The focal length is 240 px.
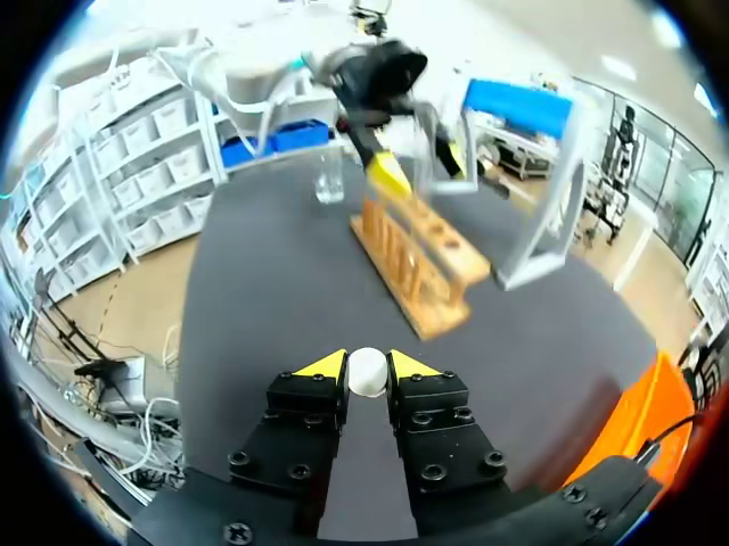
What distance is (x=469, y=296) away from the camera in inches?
11.49

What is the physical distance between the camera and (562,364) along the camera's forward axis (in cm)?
20.0

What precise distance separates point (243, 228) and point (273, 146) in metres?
1.465

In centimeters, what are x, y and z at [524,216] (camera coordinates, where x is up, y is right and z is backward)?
(10.7, 34.2, -44.1)

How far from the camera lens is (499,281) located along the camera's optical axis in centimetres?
30.5

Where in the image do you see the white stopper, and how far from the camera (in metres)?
(367,372), 0.111 metres

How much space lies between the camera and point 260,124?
306 millimetres

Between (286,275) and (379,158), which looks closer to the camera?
(379,158)

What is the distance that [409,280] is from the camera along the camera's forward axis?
0.286 metres

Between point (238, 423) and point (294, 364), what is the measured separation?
0.092 meters

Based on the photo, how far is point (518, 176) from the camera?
2.684m

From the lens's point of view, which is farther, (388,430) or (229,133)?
(229,133)

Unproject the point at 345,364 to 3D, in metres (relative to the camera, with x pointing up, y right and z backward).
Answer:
(-0.048, -0.011, -0.109)

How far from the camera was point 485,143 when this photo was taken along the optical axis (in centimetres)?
268.4

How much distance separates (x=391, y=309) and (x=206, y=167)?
6.617 feet

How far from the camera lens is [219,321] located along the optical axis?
0.264 m

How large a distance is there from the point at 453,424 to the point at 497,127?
7.526 feet

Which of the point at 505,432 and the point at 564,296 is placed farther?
the point at 564,296
